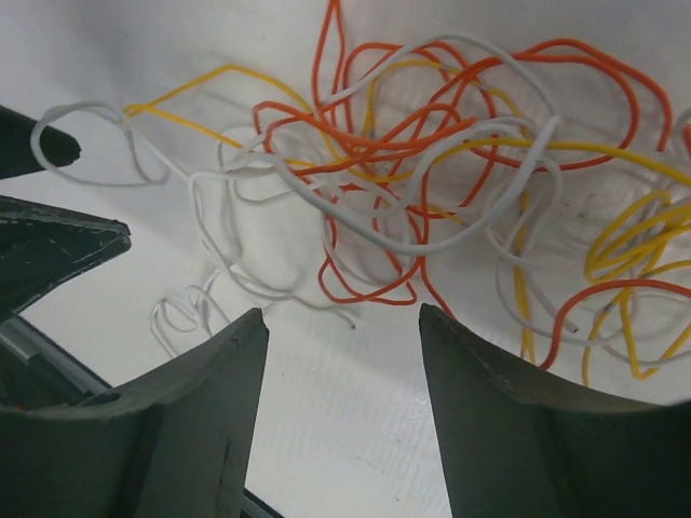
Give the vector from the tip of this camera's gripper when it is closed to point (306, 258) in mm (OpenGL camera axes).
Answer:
(-17, 20, -43)

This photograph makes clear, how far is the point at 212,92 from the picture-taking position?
0.621ft

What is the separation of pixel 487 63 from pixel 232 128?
11.2 centimetres

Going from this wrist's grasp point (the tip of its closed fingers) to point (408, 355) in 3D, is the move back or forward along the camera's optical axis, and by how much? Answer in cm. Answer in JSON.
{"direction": "forward", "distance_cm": 3.2}

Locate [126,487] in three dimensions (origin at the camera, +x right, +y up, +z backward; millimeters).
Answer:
(-31, -31, -58)

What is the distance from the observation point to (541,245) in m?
0.14

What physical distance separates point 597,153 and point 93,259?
0.18m

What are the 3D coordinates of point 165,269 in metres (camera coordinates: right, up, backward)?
(-0.104, -0.003, -0.240)

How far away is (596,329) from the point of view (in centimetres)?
14.4

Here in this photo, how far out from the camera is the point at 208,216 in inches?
8.39

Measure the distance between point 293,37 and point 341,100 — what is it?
0.03 metres

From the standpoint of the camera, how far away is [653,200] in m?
0.13

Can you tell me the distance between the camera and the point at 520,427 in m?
0.07

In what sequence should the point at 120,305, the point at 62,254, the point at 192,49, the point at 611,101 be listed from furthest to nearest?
1. the point at 120,305
2. the point at 192,49
3. the point at 62,254
4. the point at 611,101

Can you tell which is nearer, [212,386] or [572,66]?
[212,386]

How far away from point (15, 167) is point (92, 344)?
0.16 metres

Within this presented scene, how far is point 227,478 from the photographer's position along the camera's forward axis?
0.319 feet

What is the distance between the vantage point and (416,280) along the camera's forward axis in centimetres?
17.0

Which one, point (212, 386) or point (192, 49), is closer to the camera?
point (212, 386)

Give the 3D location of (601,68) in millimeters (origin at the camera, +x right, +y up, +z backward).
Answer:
(75, 58, -122)

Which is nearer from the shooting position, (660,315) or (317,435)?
(660,315)

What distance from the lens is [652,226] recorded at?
0.417 feet

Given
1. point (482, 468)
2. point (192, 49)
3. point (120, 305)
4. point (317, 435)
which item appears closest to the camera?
point (482, 468)

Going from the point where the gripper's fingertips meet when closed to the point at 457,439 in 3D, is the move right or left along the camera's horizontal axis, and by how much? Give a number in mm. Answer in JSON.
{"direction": "right", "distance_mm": 28}

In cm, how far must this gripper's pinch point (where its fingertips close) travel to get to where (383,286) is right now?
3.4

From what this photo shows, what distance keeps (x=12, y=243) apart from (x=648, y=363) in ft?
0.68
